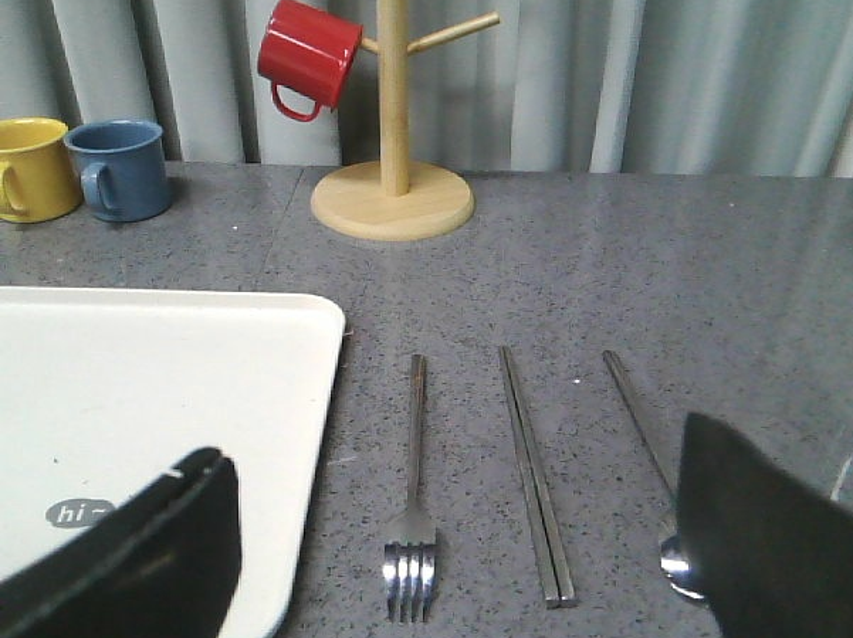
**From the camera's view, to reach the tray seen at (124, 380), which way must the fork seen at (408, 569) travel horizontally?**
Left.

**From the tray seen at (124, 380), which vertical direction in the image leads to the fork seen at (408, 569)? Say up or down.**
Down.

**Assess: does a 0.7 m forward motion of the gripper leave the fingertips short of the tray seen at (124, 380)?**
No.

